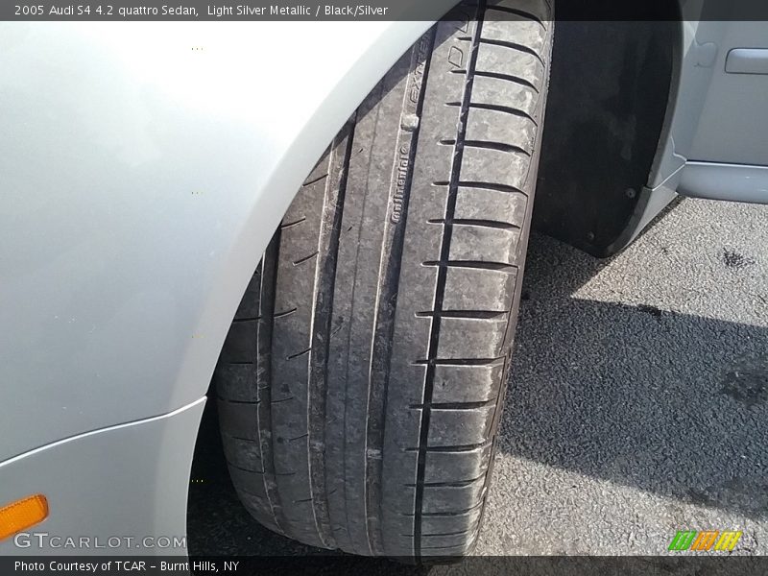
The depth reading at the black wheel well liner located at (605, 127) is 114.8 cm.
